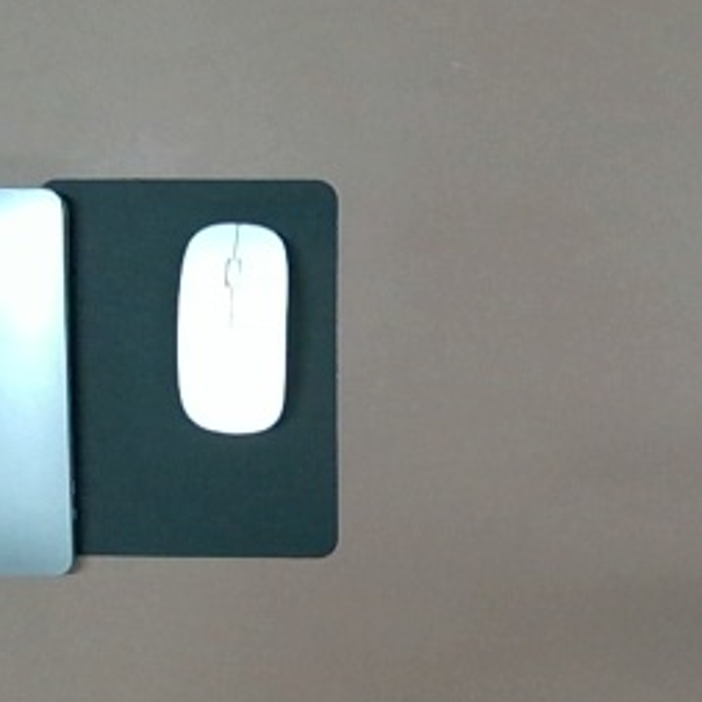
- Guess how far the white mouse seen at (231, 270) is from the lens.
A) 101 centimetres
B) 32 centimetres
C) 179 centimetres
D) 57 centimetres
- D
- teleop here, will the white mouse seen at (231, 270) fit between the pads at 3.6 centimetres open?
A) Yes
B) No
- B
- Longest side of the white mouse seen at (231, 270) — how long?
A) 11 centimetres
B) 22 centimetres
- A
